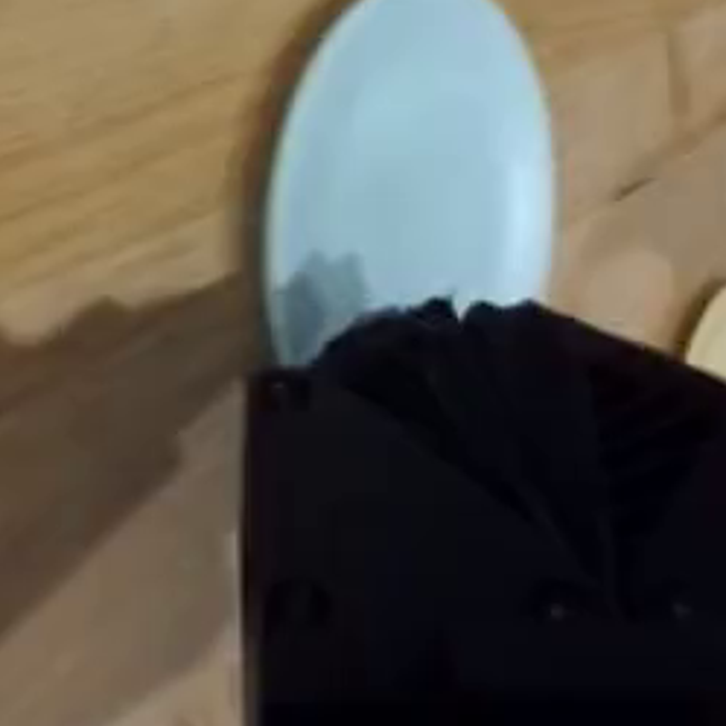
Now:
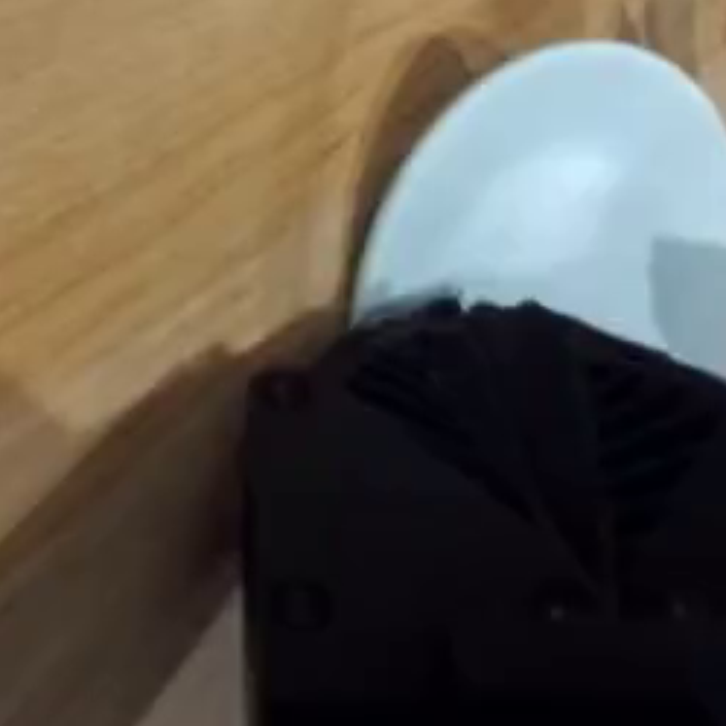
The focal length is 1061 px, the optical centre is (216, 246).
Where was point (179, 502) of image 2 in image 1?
[111, 421]
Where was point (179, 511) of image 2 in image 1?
[111, 428]
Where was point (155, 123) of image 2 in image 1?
[101, 92]
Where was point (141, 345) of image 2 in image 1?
[78, 277]
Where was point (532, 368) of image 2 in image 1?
on the gripper
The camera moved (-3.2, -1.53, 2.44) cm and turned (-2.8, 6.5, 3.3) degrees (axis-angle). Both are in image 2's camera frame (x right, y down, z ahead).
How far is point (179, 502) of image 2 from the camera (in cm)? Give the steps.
Match in image 1: (111, 421)
Lens distortion: small
Without the rotation = (111, 421) rotated by (2.8, -6.5, -3.3) degrees = (-2, 380)
Parallax in x = -2 - 179 = -181 px
Pixels from centre = -2 - 216 = -218 px
Depth = (focal length * move right - pixels from centre * move ahead) / parallax = (1061 * (-3.2) - (-218) * 2.44) / (-181) = (-3395.2 - (-531.92)) / (-181) = -2863.28 / (-181) = 15.8 cm
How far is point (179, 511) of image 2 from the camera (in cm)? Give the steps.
Match in image 1: (111, 428)
Lens distortion: small
Without the rotation = (111, 428) rotated by (2.8, -6.5, -3.3) degrees = (-2, 387)
Parallax in x = -2 - 179 = -181 px
Pixels from centre = -2 - 216 = -218 px
Depth = (focal length * move right - pixels from centre * move ahead) / parallax = (1061 * (-3.2) - (-218) * 2.44) / (-181) = (-3395.2 - (-531.92)) / (-181) = -2863.28 / (-181) = 15.8 cm
